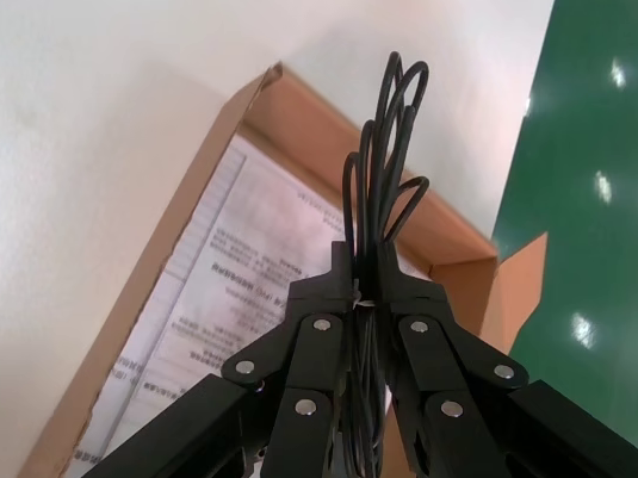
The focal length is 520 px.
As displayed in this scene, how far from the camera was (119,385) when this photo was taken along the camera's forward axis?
8.40 inches

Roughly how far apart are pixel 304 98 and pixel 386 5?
0.469 ft

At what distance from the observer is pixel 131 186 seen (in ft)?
0.761

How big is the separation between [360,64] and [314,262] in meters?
0.124

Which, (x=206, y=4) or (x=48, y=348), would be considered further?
(x=206, y=4)

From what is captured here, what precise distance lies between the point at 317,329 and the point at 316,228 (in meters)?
0.161

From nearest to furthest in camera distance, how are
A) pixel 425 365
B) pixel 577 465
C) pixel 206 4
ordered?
pixel 577 465 → pixel 425 365 → pixel 206 4

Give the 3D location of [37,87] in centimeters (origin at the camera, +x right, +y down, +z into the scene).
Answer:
(-11.7, -6.3, 21.9)

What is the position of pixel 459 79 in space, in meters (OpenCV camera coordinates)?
(0.095, -0.108, 0.352)

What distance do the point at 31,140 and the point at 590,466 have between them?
0.223 meters

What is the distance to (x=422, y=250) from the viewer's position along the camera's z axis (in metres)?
0.298

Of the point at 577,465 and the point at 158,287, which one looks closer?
the point at 577,465

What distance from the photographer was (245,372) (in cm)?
10.1

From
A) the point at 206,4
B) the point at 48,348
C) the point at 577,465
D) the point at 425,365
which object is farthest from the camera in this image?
the point at 206,4

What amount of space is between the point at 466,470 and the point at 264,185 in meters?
0.201

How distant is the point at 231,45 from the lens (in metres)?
0.267

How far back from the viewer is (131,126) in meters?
0.236

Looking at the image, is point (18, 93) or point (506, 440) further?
point (18, 93)

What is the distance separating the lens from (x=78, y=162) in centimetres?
22.2

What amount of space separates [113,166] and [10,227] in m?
0.048

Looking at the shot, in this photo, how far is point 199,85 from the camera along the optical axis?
0.837 ft

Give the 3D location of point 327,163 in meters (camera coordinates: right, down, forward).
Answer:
(0.004, -0.038, 0.262)

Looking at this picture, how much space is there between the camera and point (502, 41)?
1.248 ft
